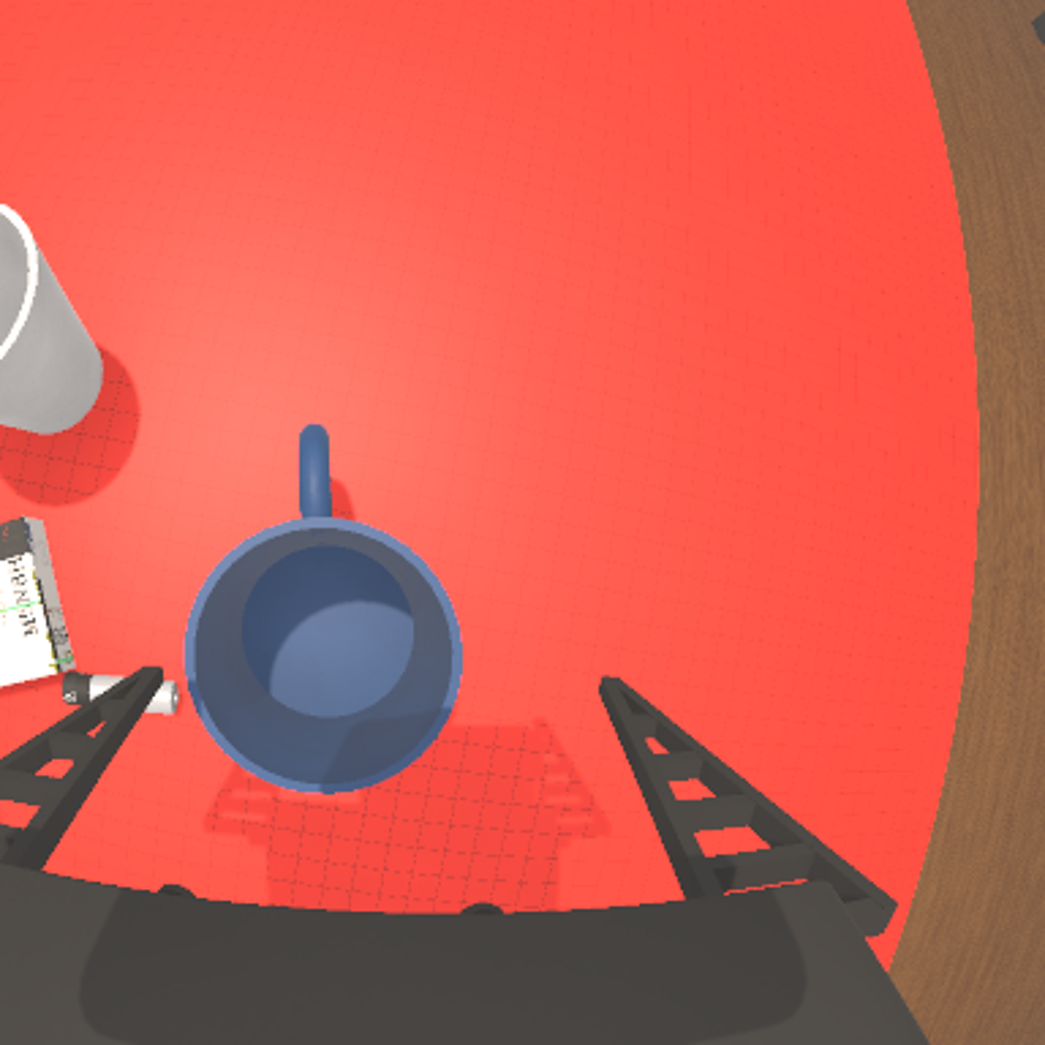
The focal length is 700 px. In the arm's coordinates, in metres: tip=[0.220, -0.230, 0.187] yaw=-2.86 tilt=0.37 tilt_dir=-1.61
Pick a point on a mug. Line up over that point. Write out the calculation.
Mug: pixel (322, 646)
Spot straight below the gripper: (358, 636)
Error right in the picture ≈ -0.015 m
Error up in the picture ≈ -0.005 m
Picture right, in the arm's axes = (cos(yaw), sin(yaw)) = (cos(-2.86), sin(-2.86)) = (-0.961, -0.278)
Picture up, in the arm's axes = (-sin(yaw), cos(yaw)) = (0.278, -0.961)
Move = error right * picture right + error up * picture up = -0.015 * (-0.961, -0.278) + (-0.005) * (0.278, -0.961) = (0.013, 0.009) m
Target = tip + move = (0.220, -0.230) + (0.013, 0.009) = (0.233, -0.221) m
Length of the move = sqrt(0.013^2 + 0.009^2) = 0.016 m
Already lined up (within 0.02 m)? 0.016 < 0.02, so yes
